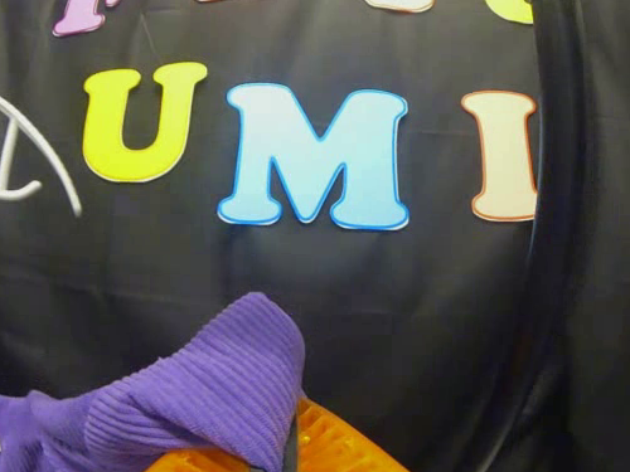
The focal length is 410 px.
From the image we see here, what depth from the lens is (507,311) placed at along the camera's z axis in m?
0.72

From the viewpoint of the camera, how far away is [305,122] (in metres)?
0.74

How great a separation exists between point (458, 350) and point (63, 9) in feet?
4.48

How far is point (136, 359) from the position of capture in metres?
0.76

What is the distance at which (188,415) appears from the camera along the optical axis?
100mm

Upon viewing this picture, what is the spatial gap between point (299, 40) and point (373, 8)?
0.19 metres

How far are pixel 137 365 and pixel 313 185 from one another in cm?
56.0

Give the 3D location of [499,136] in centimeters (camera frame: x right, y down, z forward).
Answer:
(36.7, -21.4, 71.4)

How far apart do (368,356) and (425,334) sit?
116 mm

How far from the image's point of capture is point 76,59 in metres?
0.81

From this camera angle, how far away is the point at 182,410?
10.1cm

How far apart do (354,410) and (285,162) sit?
0.57 m

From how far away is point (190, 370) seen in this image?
0.11 meters

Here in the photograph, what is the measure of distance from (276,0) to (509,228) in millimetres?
742

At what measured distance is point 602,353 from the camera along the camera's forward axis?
0.60 metres

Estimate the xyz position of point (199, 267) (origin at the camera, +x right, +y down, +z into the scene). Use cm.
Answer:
(-22.0, 7.0, 75.2)

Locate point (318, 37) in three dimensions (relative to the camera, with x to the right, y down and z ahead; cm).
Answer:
(1.6, -47.1, 75.4)

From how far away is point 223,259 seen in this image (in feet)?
2.46
